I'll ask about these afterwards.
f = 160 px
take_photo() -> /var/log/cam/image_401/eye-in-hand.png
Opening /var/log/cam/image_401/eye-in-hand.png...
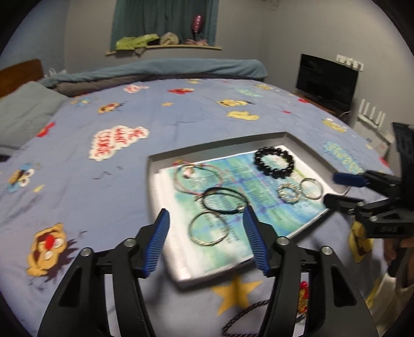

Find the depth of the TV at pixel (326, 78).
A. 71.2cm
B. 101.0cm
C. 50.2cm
B
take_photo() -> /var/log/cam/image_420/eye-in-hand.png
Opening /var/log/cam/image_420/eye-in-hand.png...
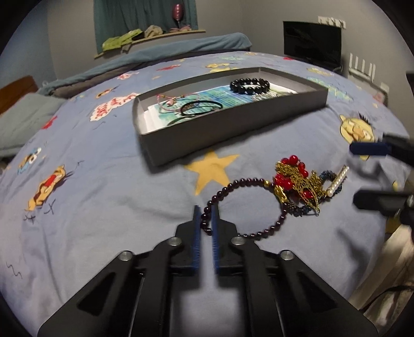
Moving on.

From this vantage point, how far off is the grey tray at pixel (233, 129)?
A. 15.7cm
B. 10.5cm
A
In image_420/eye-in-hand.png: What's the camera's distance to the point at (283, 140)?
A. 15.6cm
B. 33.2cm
A
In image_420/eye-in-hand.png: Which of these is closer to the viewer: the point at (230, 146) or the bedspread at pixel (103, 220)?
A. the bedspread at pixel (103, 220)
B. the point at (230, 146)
A
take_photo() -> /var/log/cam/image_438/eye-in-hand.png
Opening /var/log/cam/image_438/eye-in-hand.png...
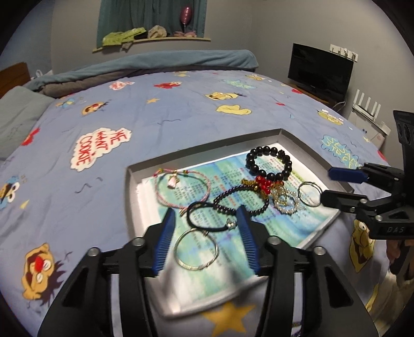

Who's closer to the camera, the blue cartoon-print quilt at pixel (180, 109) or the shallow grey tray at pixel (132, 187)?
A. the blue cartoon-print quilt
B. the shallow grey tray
B
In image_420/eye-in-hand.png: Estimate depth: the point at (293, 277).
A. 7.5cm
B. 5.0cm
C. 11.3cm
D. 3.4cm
B
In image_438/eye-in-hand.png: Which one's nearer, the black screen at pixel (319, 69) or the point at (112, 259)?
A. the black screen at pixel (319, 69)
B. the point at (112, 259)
B
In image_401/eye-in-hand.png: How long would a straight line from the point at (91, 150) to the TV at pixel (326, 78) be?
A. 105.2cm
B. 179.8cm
B
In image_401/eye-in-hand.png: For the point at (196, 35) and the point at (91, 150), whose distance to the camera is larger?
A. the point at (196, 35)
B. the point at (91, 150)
A
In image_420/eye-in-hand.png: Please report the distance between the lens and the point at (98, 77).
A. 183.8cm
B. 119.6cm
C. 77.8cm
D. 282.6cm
C
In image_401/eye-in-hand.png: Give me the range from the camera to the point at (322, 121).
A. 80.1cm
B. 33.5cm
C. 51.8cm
C
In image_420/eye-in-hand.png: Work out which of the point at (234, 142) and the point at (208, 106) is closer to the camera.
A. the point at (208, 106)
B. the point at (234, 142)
B
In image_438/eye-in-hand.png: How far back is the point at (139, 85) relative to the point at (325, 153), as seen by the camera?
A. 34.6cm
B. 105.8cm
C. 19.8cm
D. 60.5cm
A
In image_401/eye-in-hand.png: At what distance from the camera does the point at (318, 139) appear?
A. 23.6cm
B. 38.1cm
B
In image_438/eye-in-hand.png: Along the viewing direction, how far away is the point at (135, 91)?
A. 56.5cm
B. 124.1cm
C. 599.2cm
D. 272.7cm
A
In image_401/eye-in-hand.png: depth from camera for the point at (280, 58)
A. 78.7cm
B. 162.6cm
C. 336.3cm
B
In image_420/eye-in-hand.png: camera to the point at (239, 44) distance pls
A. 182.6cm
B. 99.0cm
B
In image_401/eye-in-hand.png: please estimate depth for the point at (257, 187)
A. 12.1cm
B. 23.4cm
B
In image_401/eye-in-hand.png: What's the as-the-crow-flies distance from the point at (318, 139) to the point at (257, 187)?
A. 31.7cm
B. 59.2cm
A
